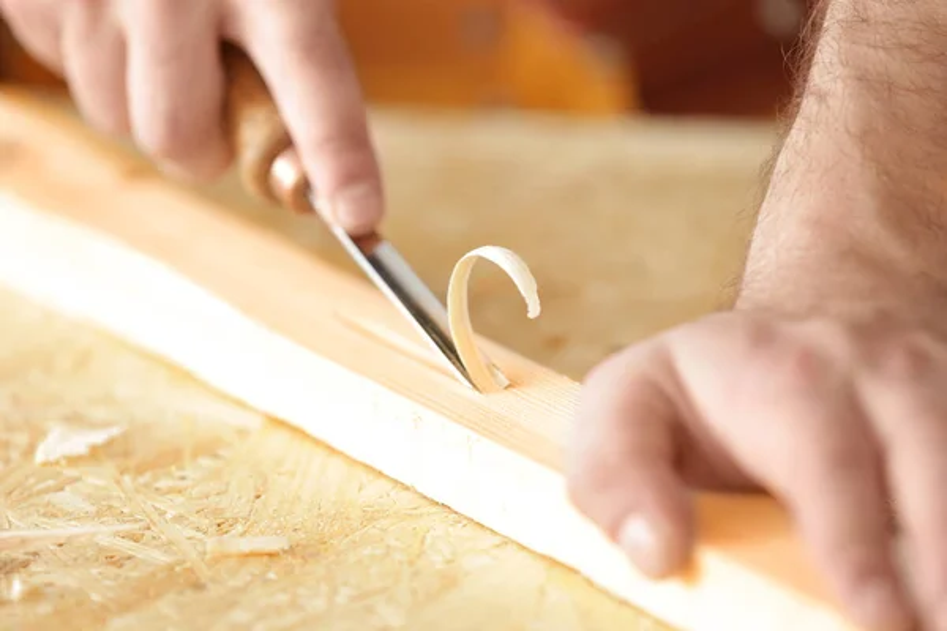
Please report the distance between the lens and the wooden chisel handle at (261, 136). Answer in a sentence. Seen from the camera, the wooden chisel handle at (261, 136) lies at a depth of 578 mm.
